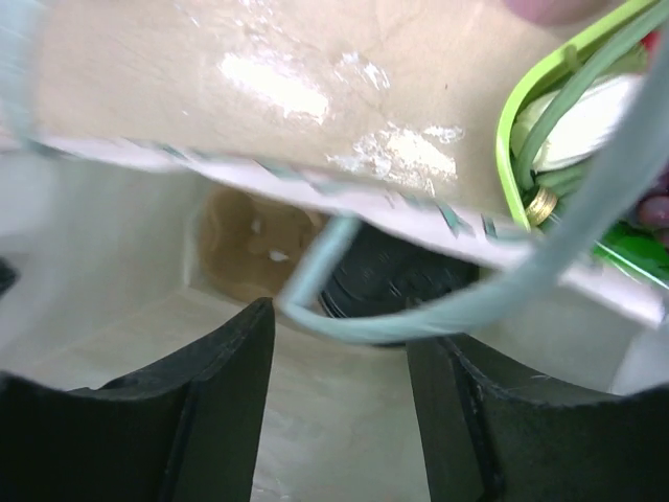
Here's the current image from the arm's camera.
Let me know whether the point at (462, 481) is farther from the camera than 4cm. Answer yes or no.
yes
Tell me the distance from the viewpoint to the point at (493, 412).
6.3cm from the camera.
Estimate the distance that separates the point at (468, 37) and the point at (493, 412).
My estimate is 33.8cm.
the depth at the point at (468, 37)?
32.5cm from the camera.
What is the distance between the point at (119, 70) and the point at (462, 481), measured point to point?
40.9cm or so.
